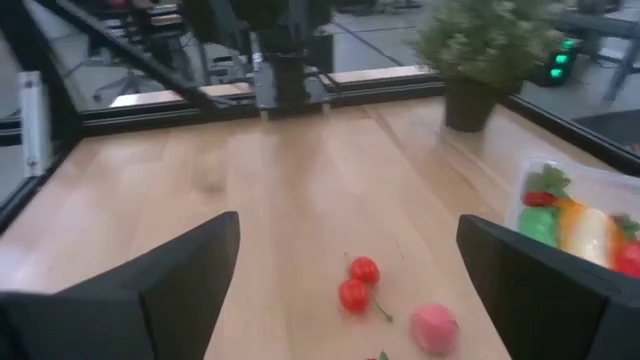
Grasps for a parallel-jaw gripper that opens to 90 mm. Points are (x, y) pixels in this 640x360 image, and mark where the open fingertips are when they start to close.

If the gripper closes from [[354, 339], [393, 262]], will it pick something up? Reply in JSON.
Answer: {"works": false, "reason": "slips"}

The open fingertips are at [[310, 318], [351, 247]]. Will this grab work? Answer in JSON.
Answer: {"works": false, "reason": "misses"}

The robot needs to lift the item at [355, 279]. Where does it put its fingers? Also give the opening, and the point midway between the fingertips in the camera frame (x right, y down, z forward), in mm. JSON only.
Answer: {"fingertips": [[333, 280], [385, 299]], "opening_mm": 46, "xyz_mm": [33, 92, 271]}

